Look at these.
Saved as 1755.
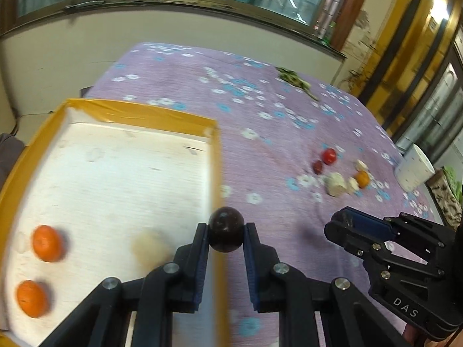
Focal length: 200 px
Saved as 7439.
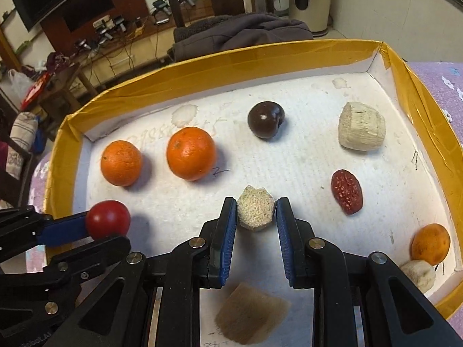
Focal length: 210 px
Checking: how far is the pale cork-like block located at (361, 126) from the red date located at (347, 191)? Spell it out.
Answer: Four centimetres.
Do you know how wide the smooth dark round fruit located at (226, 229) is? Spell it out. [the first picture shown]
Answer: Two centimetres.
